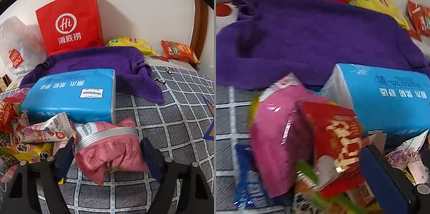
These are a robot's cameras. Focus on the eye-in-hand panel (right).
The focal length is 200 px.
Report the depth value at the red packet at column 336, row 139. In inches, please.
5.5 inches
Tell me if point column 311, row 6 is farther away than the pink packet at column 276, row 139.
Yep
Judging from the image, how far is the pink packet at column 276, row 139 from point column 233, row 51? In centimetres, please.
11.7 centimetres
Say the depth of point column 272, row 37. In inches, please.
11.5 inches
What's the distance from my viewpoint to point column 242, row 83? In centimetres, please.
21.2 centimetres
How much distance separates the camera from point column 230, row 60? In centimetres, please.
20.0 centimetres
